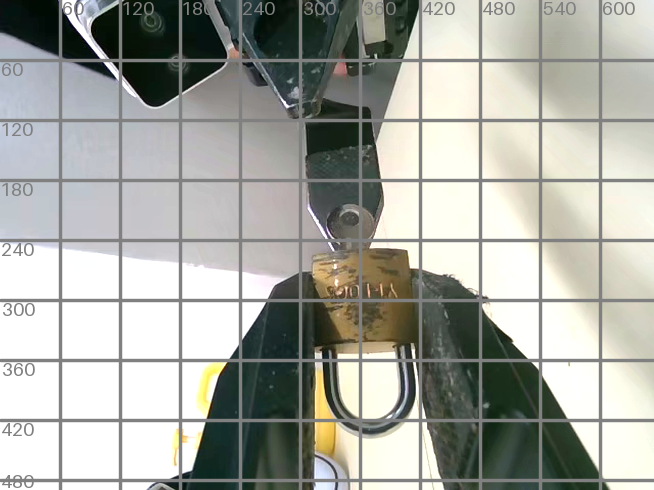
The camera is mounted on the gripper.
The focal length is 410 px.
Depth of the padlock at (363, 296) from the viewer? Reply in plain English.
The camera is 9.3 cm from the padlock at (363, 296).
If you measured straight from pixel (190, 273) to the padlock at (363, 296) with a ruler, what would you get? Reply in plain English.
About 87.8 cm, straight-line.
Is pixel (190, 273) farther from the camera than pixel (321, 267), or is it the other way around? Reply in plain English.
Pixel (190, 273) is the more distant one.
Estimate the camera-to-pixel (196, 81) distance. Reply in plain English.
14.9 cm.
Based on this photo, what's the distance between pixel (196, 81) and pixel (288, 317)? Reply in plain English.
Around 11.3 cm, point to point.
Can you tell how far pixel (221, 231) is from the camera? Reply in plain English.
Somewhere near 83.1 cm.
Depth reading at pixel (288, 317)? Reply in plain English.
7.5 cm from the camera.
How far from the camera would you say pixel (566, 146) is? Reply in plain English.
About 20.8 cm from the camera.
